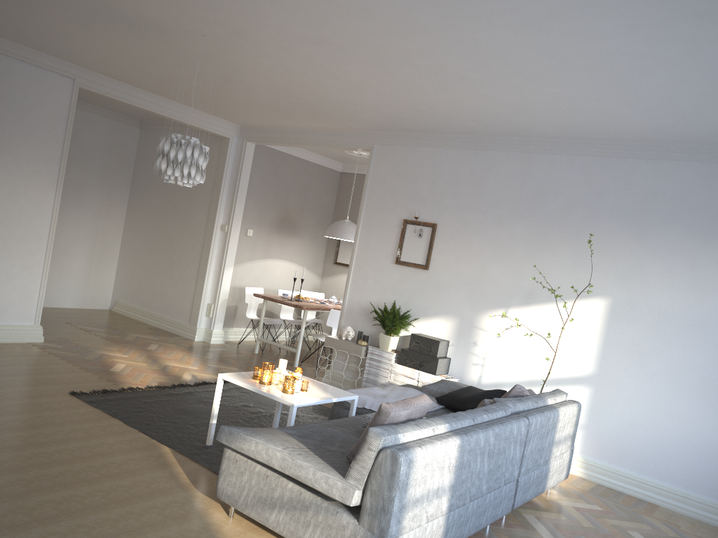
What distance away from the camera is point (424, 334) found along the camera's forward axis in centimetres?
613

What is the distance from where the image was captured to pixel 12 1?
173 inches

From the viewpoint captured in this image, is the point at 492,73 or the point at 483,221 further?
the point at 483,221

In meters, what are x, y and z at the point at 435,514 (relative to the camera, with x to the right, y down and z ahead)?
(0.36, 1.12, 2.96)

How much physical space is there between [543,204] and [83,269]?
636 cm

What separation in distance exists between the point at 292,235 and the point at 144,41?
4486 millimetres

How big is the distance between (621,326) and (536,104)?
1945 millimetres

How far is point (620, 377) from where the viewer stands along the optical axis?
16.6ft

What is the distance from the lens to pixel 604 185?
206 inches

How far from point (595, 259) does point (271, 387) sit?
293cm

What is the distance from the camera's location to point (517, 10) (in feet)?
9.89

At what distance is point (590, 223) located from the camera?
5.29 meters

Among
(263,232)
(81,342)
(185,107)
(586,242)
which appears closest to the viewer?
(586,242)

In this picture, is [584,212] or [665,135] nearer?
[665,135]

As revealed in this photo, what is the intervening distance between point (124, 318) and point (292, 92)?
15.2 ft

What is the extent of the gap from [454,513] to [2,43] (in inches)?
216

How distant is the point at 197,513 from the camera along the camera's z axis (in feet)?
10.7

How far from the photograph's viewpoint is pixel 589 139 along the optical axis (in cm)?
524

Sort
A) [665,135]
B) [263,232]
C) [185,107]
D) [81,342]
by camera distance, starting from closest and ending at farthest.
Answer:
1. [665,135]
2. [81,342]
3. [185,107]
4. [263,232]

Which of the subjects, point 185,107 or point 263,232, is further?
point 263,232

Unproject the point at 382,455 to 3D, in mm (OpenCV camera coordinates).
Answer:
(101, 761, 2673)

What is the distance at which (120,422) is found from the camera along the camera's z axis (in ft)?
14.4

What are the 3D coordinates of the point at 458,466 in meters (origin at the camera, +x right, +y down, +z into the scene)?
(0.50, 0.93, 3.08)
